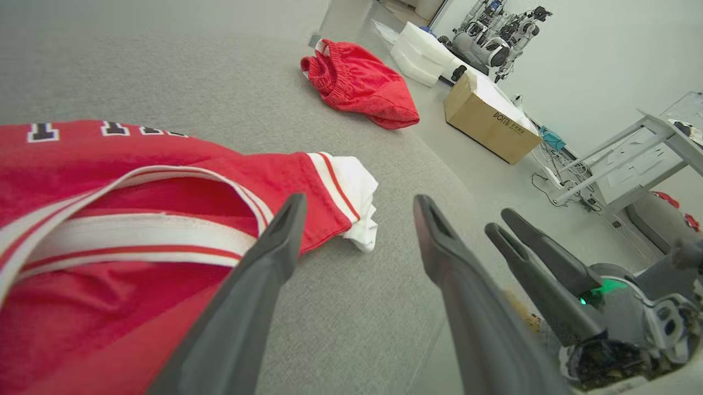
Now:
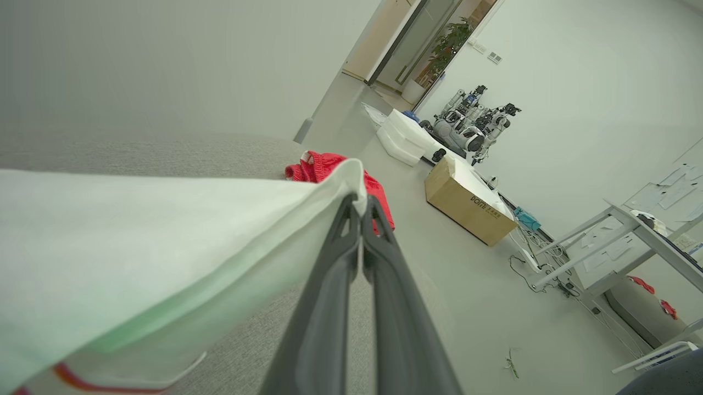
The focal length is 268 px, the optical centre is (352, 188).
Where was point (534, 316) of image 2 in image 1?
[554, 228]
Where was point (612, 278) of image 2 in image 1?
[636, 192]
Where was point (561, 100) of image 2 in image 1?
out of view
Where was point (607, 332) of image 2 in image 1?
[625, 244]
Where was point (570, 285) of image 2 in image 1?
[592, 201]
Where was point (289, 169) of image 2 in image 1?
[304, 61]
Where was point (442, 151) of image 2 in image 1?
[463, 68]
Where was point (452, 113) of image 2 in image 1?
[474, 24]
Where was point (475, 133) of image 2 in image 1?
[500, 44]
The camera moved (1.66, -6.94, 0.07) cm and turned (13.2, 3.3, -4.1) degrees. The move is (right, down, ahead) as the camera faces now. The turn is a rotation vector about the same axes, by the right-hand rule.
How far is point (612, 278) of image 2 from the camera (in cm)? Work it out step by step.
Match in image 1: (636, 192)
Lens distortion: too large to triangulate
Estimated depth ≈ 221.7 cm
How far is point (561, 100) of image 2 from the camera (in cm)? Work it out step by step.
Match in image 1: out of view, so can't triangulate
Estimated depth ≈ 311.2 cm
